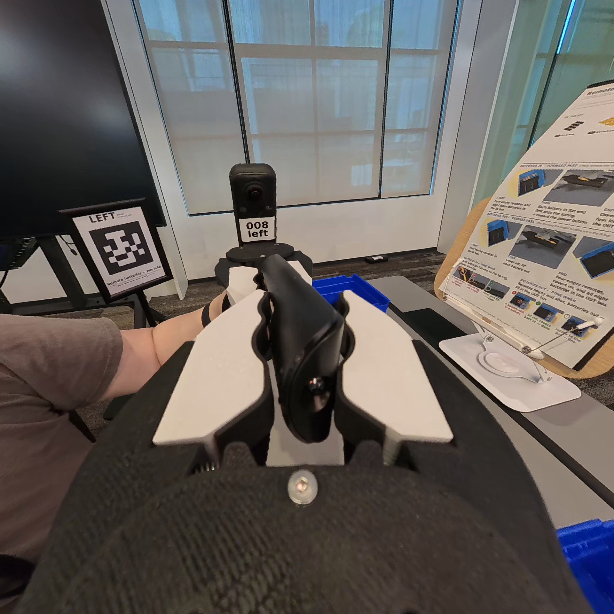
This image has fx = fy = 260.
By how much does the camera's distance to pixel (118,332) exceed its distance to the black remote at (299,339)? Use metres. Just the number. 0.32
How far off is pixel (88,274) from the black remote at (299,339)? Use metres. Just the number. 3.06
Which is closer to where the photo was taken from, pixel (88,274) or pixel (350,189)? pixel (88,274)
